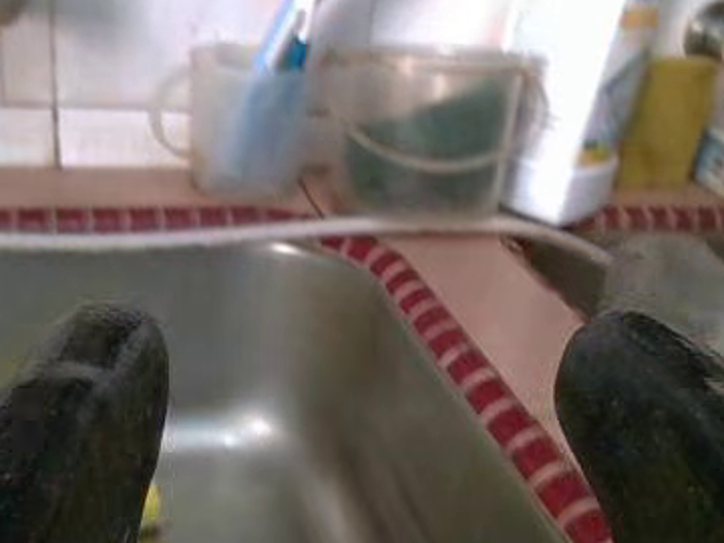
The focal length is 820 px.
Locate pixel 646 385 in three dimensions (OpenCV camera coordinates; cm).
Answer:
(3.0, 1.2, 8.7)

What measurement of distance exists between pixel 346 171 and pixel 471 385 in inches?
6.21

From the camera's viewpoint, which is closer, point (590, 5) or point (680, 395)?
point (680, 395)

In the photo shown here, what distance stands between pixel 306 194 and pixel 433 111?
0.10m

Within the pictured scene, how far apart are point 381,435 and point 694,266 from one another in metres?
0.24

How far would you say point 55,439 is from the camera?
68mm

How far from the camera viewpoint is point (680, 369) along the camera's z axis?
0.282ft

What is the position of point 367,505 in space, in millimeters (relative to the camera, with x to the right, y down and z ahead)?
(2, 126, 434)

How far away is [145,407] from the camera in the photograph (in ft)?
0.30

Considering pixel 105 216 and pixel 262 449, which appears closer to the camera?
pixel 105 216

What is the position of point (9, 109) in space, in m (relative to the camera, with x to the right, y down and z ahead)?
(-0.208, -0.096, 0.466)

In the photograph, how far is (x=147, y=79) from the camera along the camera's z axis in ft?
1.59

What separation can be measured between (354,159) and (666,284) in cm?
21.6

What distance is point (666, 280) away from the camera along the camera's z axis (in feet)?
1.69

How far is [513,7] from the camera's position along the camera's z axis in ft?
1.60

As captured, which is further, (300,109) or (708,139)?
(708,139)

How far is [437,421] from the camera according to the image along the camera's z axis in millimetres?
366

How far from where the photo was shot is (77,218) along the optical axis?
434 millimetres

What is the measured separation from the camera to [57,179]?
1.549 ft

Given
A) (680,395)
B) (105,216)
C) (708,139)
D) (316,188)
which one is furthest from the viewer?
(708,139)

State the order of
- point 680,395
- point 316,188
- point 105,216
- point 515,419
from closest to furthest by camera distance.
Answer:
point 680,395
point 515,419
point 105,216
point 316,188

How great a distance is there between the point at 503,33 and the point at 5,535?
48.1 cm

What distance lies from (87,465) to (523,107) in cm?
45.4
